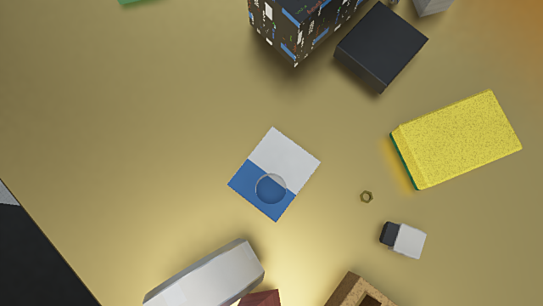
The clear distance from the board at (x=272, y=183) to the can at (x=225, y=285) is 0.029 meters.
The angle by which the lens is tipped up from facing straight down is 12 degrees.
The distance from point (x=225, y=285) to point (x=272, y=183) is 0.112 meters.
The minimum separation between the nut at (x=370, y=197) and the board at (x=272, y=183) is 0.044 meters.
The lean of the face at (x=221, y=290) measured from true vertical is 69 degrees.
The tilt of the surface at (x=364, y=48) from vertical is 90 degrees.
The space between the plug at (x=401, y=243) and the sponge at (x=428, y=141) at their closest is 0.033 meters.
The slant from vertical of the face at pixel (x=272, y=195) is 90 degrees.
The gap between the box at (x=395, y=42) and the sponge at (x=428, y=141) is 0.036 meters.
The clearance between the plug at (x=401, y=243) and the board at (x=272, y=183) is 0.074 meters.
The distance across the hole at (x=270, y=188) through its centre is 0.026 meters.
